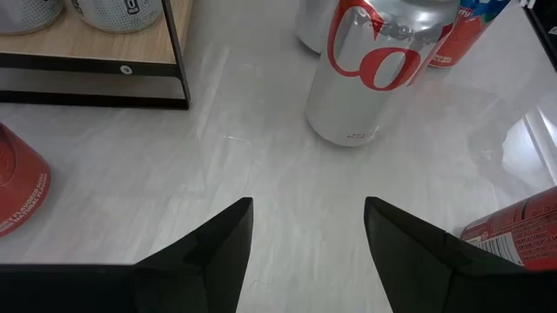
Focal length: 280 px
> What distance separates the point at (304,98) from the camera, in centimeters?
About 25.3 centimeters.
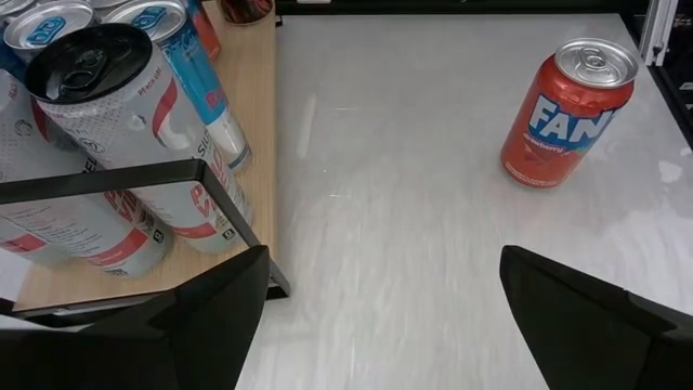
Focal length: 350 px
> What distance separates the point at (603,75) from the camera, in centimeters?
About 24.1 centimeters.
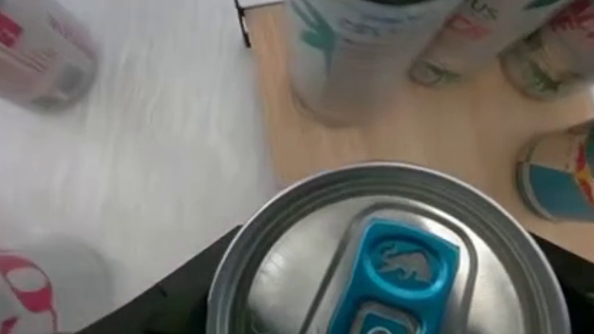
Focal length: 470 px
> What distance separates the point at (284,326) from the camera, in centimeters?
About 7.8 centimeters.
